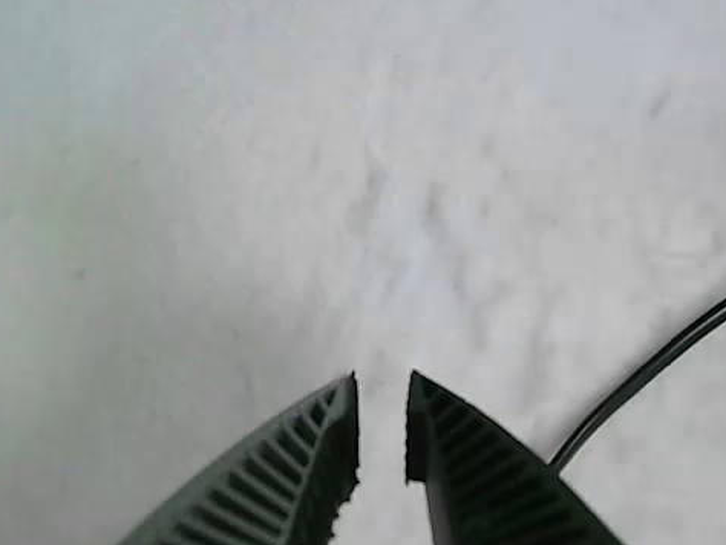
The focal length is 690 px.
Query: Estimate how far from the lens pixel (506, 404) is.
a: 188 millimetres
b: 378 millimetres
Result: a
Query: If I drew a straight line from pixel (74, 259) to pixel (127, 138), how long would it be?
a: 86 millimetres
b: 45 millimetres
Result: b
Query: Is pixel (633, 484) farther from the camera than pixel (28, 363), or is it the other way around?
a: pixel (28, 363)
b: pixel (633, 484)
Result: a
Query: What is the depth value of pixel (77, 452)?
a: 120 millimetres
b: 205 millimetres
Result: b
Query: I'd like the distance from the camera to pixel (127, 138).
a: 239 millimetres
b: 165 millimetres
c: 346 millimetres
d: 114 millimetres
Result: a
